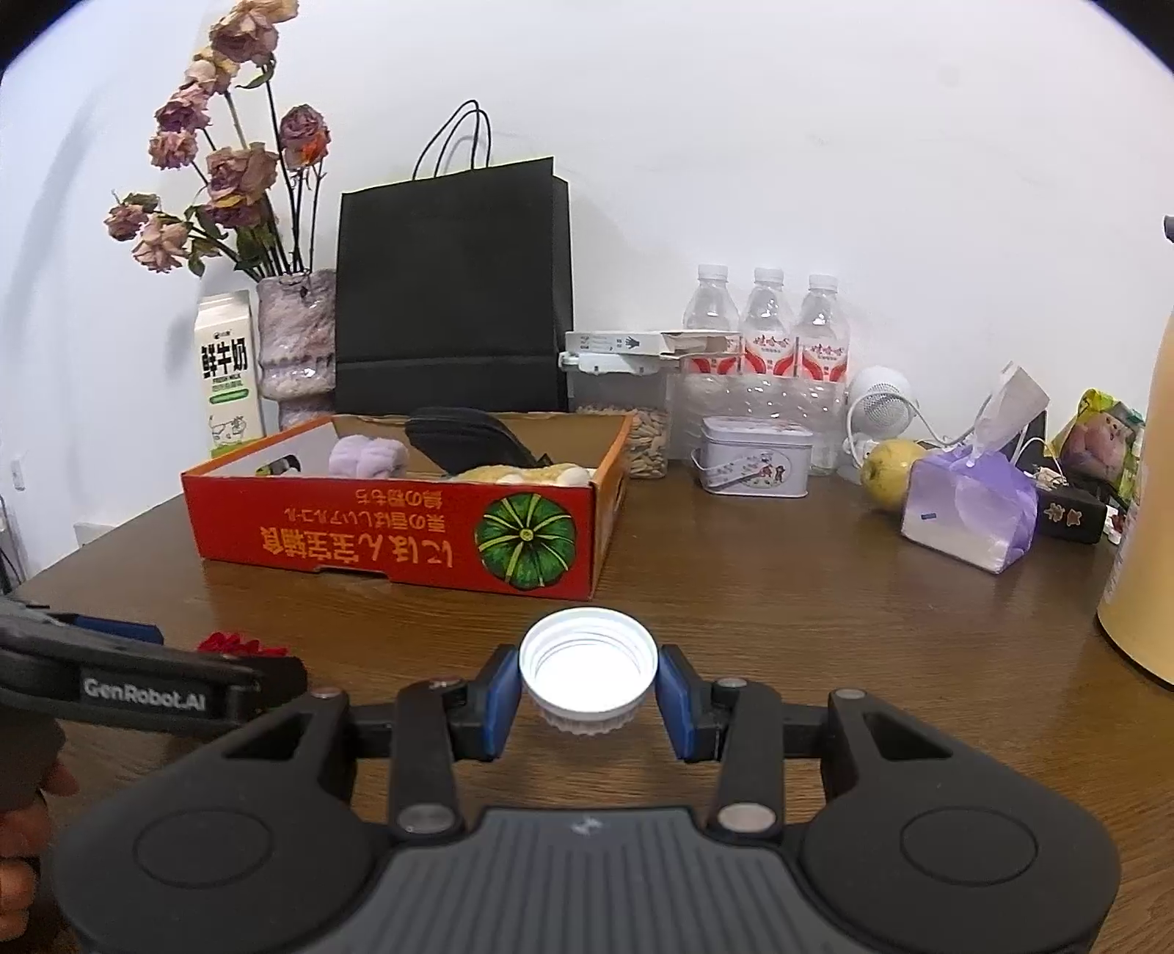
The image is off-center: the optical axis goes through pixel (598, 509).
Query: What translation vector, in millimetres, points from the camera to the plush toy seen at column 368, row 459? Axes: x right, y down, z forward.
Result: [-172, -55, 397]
